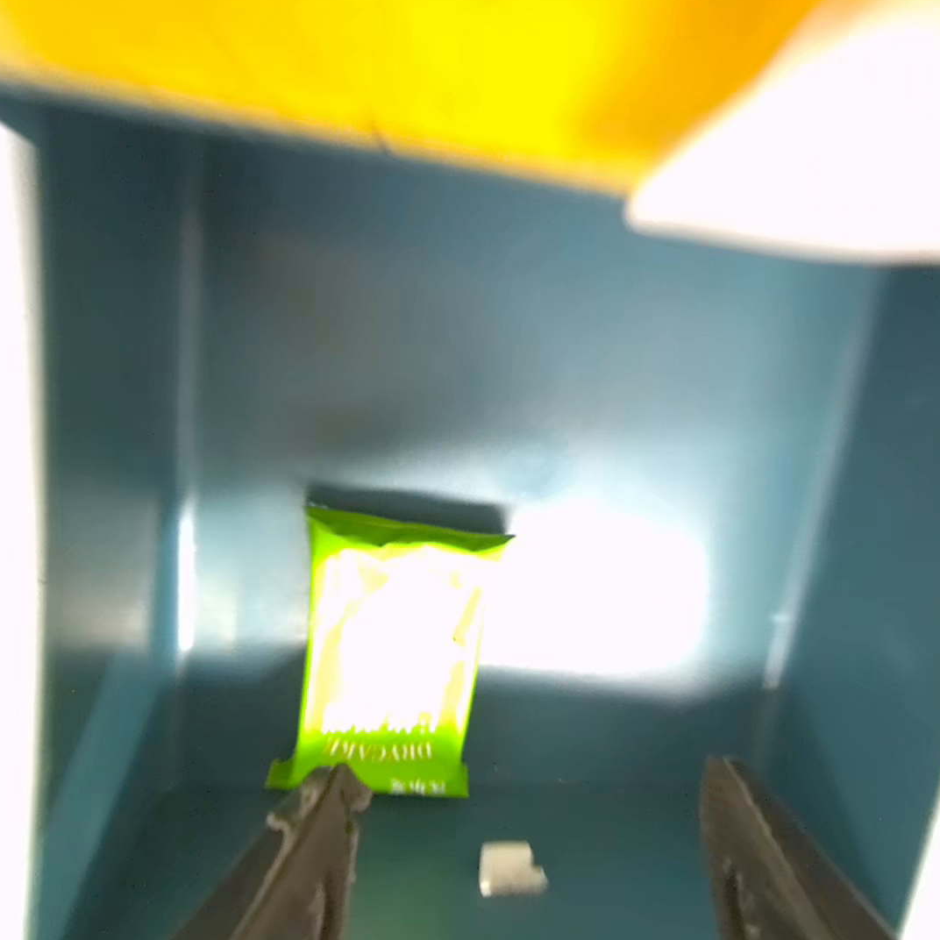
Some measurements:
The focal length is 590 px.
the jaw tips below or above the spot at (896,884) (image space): above
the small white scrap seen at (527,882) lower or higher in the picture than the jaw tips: lower
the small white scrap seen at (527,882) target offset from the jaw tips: right 0.2 in, then down 3.0 in, then forward 1.1 in
